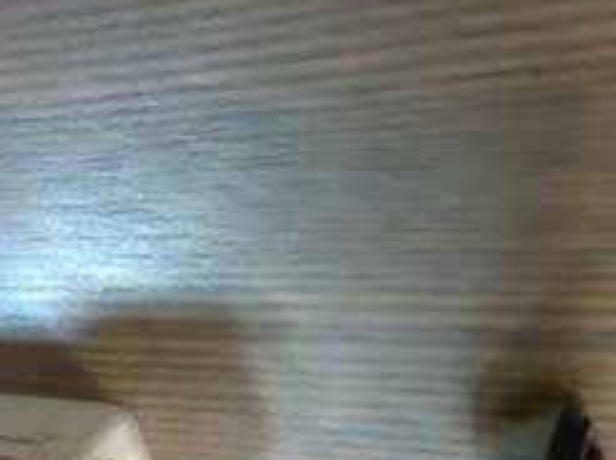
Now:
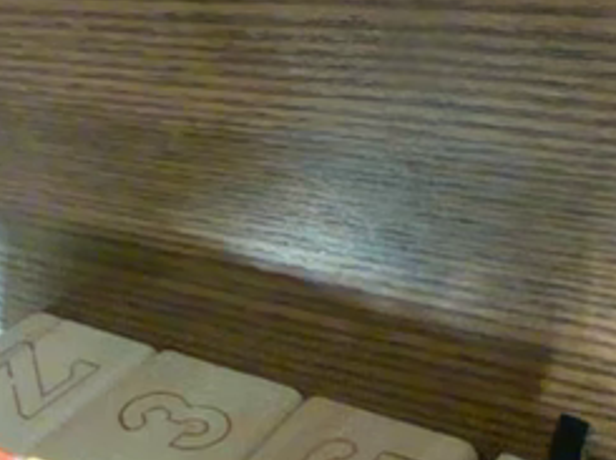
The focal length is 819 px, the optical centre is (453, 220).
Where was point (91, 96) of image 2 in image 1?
out of view
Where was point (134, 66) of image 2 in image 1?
out of view
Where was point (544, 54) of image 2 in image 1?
out of view
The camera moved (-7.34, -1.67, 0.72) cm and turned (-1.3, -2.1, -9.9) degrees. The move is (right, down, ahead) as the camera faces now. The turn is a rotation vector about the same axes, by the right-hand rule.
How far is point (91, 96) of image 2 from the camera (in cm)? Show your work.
Match in image 1: out of view, so can't triangulate
Depth by eye ≈ 12.5 cm
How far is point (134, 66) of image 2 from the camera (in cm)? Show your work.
Match in image 1: out of view, so can't triangulate
Depth by eye ≈ 11.9 cm
